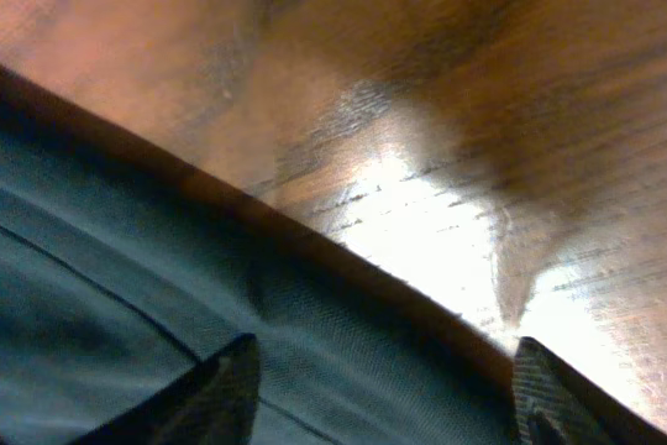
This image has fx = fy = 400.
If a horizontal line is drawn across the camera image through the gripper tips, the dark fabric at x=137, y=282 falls above it.
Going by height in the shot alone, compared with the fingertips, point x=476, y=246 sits higher.
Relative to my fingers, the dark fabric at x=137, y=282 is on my left.
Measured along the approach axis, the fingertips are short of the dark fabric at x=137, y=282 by 2.3 centimetres.
